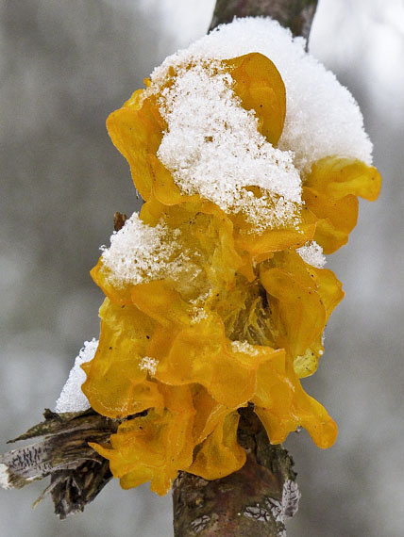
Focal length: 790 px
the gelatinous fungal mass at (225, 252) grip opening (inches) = 1.2
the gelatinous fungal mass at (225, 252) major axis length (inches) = 2.6
